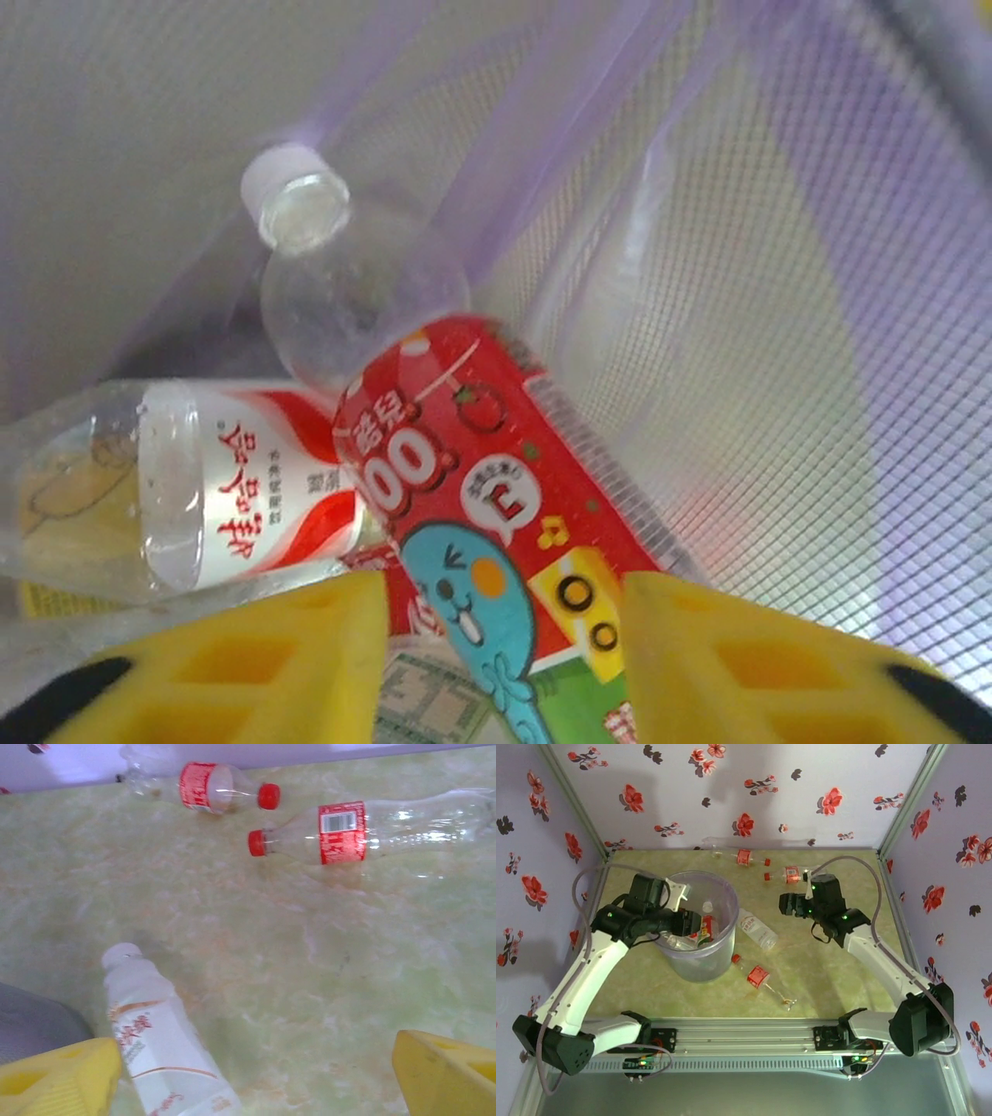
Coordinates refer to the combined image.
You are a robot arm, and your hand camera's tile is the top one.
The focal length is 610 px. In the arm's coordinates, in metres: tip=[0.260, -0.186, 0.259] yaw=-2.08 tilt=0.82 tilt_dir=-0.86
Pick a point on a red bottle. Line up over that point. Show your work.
Red bottle: pixel (496, 513)
Going straight down, the gripper lands at: (419, 547)
Gap right in the picture ≈ 0.015 m
Gap up in the picture ≈ 0.008 m
Picture right, in the arm's axes = (cos(yaw), sin(yaw)) = (cos(-2.08), sin(-2.08)) = (-0.487, -0.873)
Picture up, in the arm's axes = (-sin(yaw), cos(yaw)) = (0.873, -0.487)
Move = gap right * picture right + gap up * picture up = 0.015 * (-0.487, -0.873) + 0.008 * (0.873, -0.487) = (0.000, -0.017) m
Target = tip + move = (0.260, -0.186) + (0.000, -0.017) = (0.260, -0.203) m
Distance to move = sqrt(0.000^2 + (-0.017)^2) = 0.017 m
Already lined up (within 0.02 m)? 0.017 < 0.02, so yes
